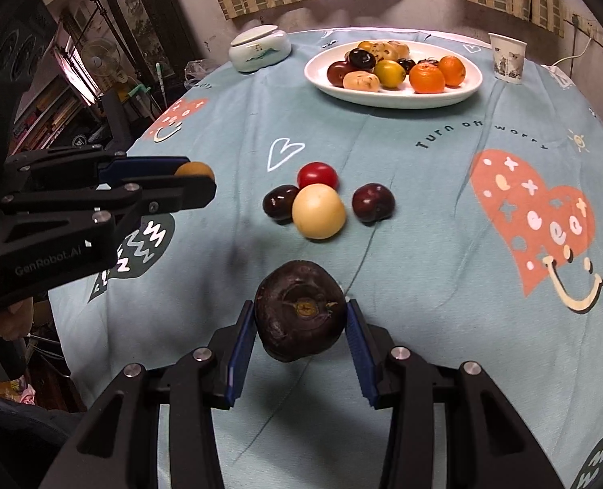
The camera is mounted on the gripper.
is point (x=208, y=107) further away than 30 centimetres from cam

yep

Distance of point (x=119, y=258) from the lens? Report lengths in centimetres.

22.8 centimetres

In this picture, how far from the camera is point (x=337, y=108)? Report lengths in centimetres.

26.3 centimetres

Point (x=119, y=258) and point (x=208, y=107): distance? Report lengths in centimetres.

29.6 centimetres

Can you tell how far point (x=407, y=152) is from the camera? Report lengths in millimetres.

202 millimetres

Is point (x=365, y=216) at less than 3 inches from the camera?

nope

